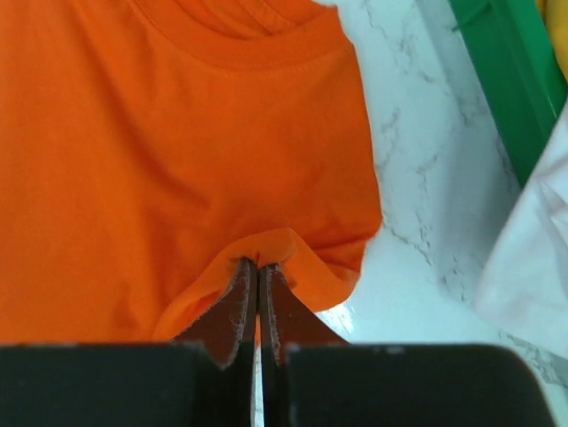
<question>How far into the scene is pixel (314, 46), counting from the camera (inches)?</question>
<answer>Pixel (314, 46) sits about 9 in away.</answer>
<question>In this image, is pixel (142, 262) over 4 in away from the camera?</question>
<answer>yes</answer>
<question>Give the depth of pixel (490, 143) relative to the camera. Answer in inches.</question>
<answer>I'd say 10 in.</answer>
<question>In this picture, how far from the camera is pixel (275, 215) (inches)?</question>
<answer>Looks like 9 in.</answer>
<question>Find the depth of pixel (388, 144). Answer in inches.</question>
<answer>It's roughly 10 in from the lens.</answer>
<question>Guess how far pixel (550, 383) is from the lens. Answer in inches.</question>
<answer>About 10 in.</answer>
